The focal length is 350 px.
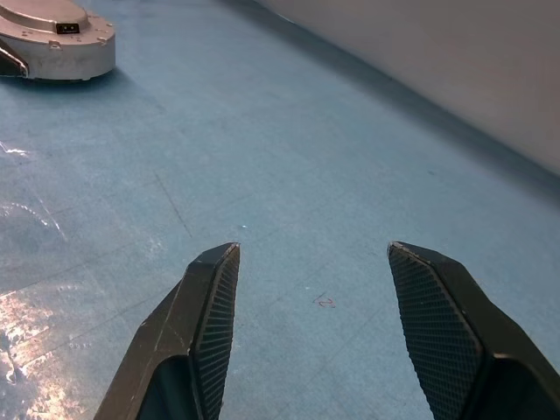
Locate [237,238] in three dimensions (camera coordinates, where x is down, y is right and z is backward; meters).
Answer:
(0.020, -0.027, -0.251)

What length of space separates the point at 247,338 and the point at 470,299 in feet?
0.488

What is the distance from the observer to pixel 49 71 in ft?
1.017

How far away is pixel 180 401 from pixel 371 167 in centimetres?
34.6

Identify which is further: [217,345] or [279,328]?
[279,328]

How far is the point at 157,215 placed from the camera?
24.6cm

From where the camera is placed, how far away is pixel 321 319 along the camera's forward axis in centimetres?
21.8

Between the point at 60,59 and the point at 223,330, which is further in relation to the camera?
the point at 60,59

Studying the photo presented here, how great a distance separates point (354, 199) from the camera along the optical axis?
1.067ft

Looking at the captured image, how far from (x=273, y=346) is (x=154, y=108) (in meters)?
0.267

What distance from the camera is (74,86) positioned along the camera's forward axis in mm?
340

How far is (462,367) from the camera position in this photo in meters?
0.067

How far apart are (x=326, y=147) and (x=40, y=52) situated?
283 mm

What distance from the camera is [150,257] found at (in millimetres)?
219

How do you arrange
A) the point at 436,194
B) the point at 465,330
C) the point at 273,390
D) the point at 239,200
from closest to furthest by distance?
the point at 465,330, the point at 273,390, the point at 239,200, the point at 436,194

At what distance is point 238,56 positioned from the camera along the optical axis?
0.510 metres

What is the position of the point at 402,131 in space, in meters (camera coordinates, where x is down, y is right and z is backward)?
(-0.107, 0.173, -0.467)

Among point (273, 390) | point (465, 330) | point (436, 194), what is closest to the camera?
point (465, 330)

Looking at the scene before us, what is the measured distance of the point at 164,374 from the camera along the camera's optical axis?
0.200 ft

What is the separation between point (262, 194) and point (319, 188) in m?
0.061

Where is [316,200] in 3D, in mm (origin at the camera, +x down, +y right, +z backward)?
(-8, 36, -308)

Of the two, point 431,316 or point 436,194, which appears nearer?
point 431,316
